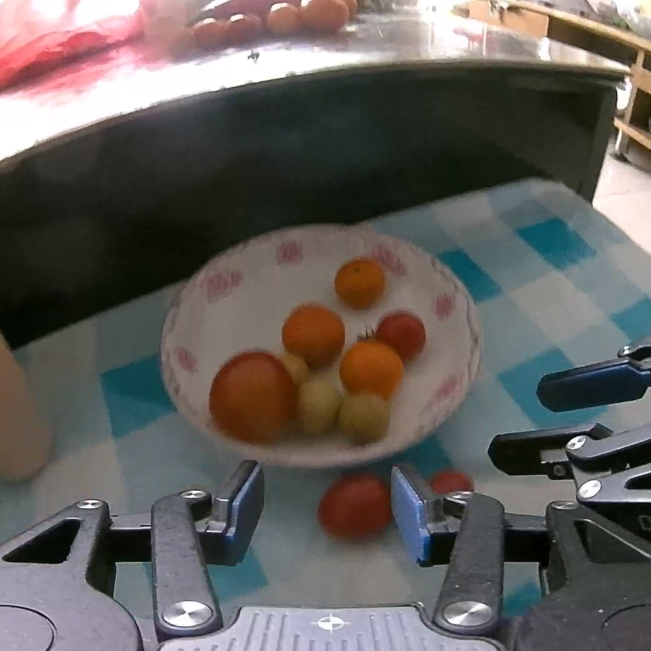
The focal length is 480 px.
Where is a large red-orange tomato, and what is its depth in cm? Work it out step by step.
Position in the image: (252, 396)
Edge pixels: (253, 351), (253, 443)
Size in pixels = 443 - 351 = 92 px
Real size: about 4.3 cm
Depth = focal length * real size / size in pixels = 480 * 4.3 / 92 = 22.4 cm
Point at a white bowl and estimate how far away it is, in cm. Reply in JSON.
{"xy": [205, 291], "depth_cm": 29.4}
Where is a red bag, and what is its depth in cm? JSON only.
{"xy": [58, 30], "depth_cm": 44.5}
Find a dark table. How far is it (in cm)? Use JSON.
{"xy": [396, 81], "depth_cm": 27.4}
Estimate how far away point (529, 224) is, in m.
0.370
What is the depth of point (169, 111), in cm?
23.1
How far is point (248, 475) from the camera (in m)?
0.132
